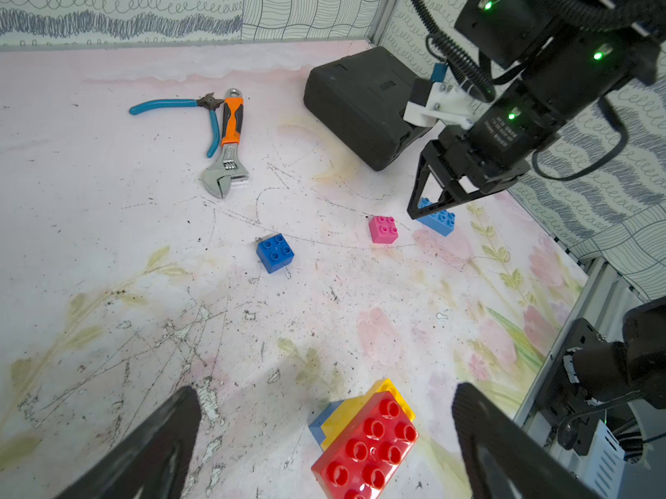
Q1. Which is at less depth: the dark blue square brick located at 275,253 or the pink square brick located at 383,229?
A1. The dark blue square brick.

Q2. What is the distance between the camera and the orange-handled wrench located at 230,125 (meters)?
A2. ~0.400 m.

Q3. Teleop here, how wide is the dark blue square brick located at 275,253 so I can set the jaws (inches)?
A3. ~1.4 in.

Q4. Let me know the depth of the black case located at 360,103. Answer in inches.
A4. ~17.5 in.

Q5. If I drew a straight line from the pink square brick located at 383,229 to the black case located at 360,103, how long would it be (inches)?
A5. ~7.8 in.

